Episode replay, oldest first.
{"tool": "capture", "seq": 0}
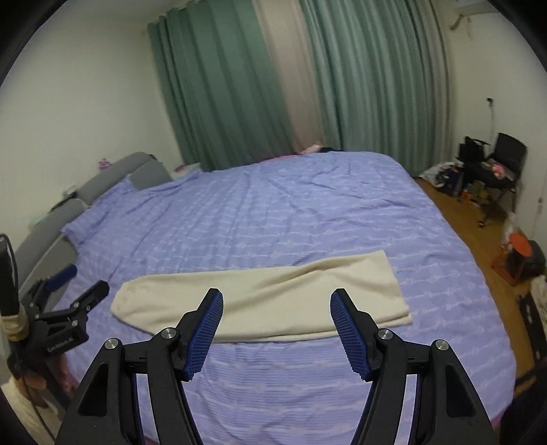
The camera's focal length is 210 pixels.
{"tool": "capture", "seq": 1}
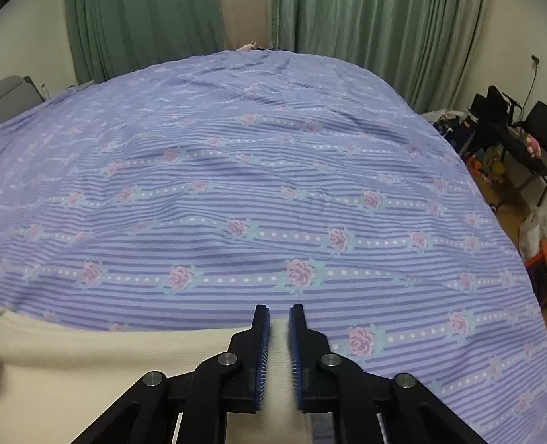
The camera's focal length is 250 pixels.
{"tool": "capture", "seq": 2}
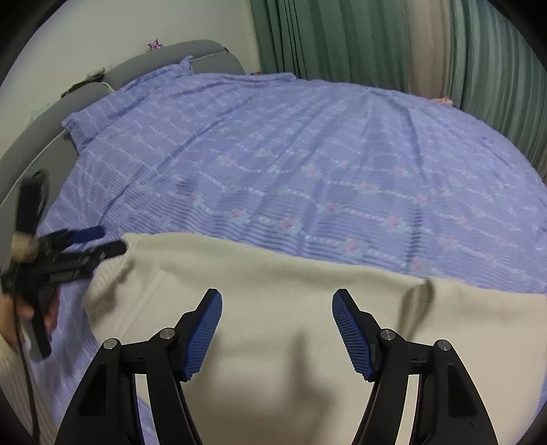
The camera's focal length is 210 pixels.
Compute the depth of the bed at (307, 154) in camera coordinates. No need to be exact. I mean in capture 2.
14 inches.
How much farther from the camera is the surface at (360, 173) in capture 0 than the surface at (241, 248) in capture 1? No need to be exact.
35 inches.
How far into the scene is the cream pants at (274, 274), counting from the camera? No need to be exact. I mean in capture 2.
8 inches.
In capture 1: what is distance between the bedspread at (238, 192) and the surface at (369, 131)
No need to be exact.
10 inches.
